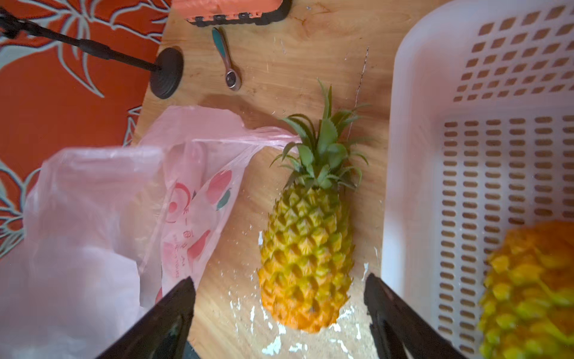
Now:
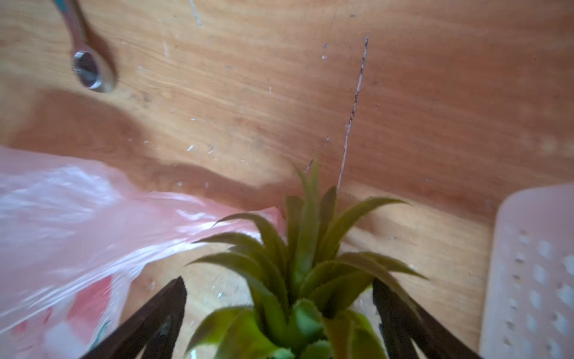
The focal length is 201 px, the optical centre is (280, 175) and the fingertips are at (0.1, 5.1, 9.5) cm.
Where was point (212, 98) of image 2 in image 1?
[287, 86]
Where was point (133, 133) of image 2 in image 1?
[246, 109]
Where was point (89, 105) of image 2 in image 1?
[226, 98]
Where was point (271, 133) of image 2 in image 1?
[316, 99]
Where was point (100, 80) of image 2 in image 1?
[235, 84]
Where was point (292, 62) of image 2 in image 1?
[329, 64]
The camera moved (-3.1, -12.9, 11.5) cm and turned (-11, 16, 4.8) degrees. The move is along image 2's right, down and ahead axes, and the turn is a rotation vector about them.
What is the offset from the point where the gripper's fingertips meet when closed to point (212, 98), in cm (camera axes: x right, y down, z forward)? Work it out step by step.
In image 1: (287, 86)
Lens distortion: small, but non-square pixels can throw off triangulation
Estimated depth ≈ 16.6 cm
Right of the camera ≈ -5.7 cm
Down from the camera ≈ -5.9 cm
Offset = (right, down, depth) − fingertips = (-5.7, -5.9, 16.6) − (0.1, 5.1, 9.5) = (-5.8, -11.0, 7.1) cm
Between the fingers? no
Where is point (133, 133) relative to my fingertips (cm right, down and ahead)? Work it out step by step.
In image 1: (246, 109)
Lens distortion: small, but non-square pixels can throw off triangulation
Estimated depth ≈ 18.6 cm
Right of the camera ≈ -13.6 cm
Down from the camera ≈ -3.6 cm
Offset = (right, down, depth) − fingertips = (-13.6, -3.6, 18.6) − (0.1, 5.1, 9.5) = (-13.7, -8.7, 9.1) cm
Between the fingers? no
